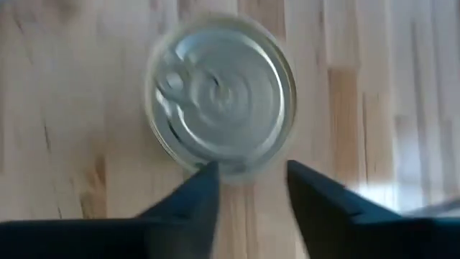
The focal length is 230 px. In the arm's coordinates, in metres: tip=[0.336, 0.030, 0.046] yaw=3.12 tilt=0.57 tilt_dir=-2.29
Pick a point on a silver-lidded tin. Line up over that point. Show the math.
Silver-lidded tin: at (221, 97)
Going straight down, the gripper lands at: (218, 161)
Error right in the image ≈ 0.001 m
Error up in the image ≈ 0.045 m
Image right, in the arm's axes = (cos(yaw), sin(yaw)) = (cos(3.12), sin(3.12)) = (-1.000, 0.022)
Image up, in the arm's axes = (-sin(yaw), cos(yaw)) = (-0.022, -1.000)
Move = error right · image right + error up · image up = 0.001 · (-1.000, 0.022) + 0.045 · (-0.022, -1.000) = (-0.002, -0.045) m
New position = tip + move = (0.336, 0.030) + (-0.002, -0.045) = (0.334, -0.015) m
Length of the move = √((-0.002)² + (-0.045)²) = 0.045 m
Lined up to begin with (within 0.02 m)? 0.045 ≥ 0.02, so no
